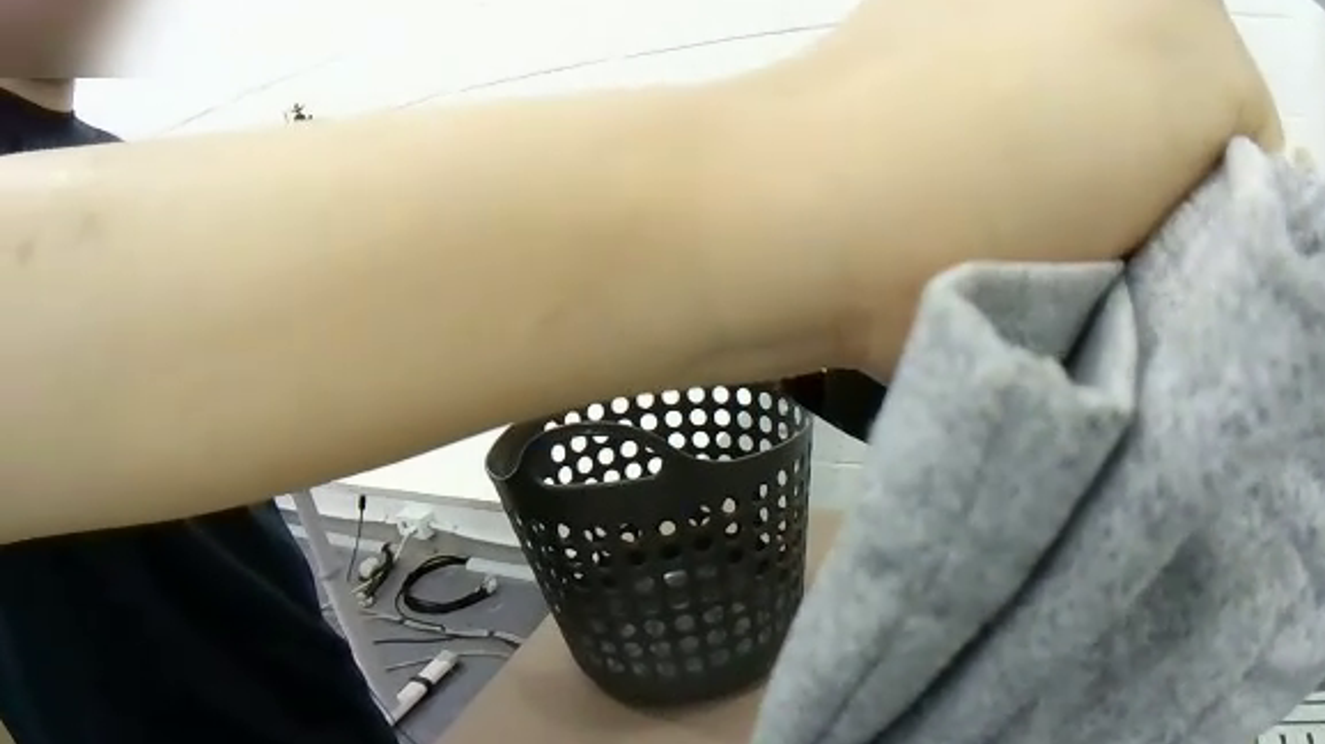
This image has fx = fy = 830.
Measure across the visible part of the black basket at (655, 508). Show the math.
True size ≈ 20.0 cm
Edge pixels: (529, 561), (805, 534)
Apparent size = √((805 - 529)² + (561 - 534)²) = 277 px
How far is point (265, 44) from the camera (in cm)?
200.7
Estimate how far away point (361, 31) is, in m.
1.897
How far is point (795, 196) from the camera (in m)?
0.123
